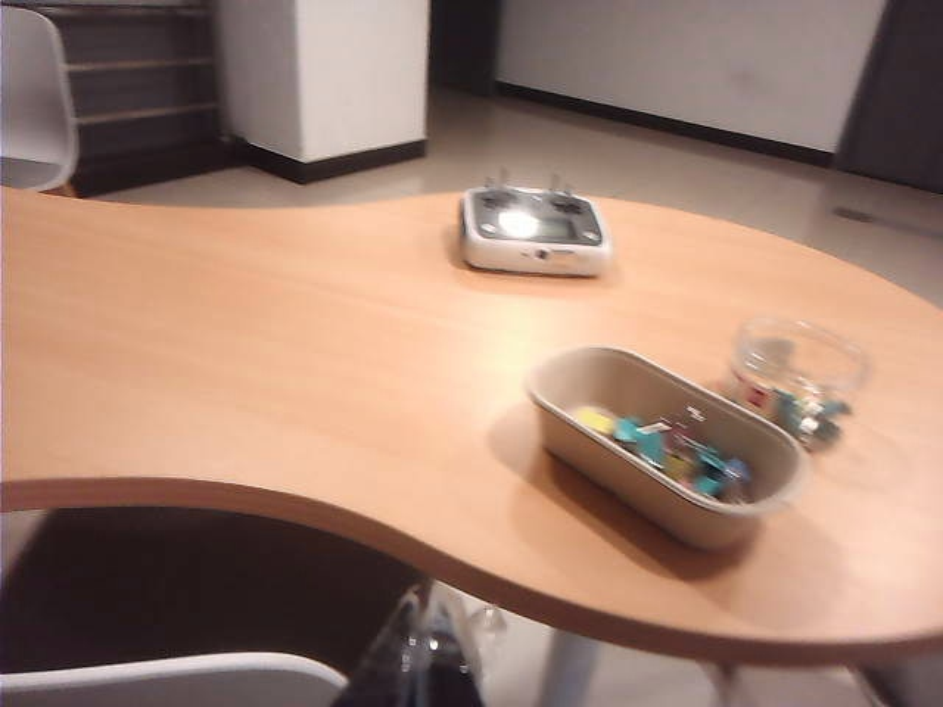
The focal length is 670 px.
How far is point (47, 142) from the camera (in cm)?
181.8
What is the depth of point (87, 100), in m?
2.884
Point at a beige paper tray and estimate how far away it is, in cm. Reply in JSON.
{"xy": [613, 379], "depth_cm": 51.9}
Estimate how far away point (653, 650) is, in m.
0.369
